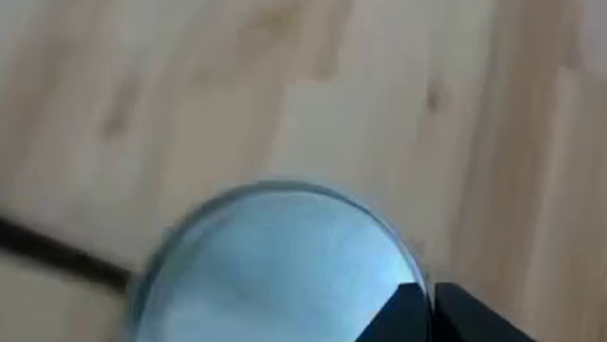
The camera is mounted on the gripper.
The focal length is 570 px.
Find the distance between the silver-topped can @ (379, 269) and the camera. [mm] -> 121
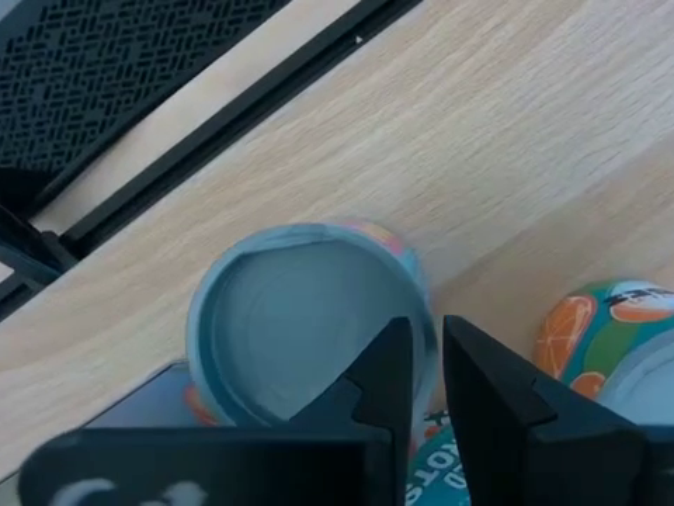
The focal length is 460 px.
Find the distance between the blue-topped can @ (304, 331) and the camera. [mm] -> 112
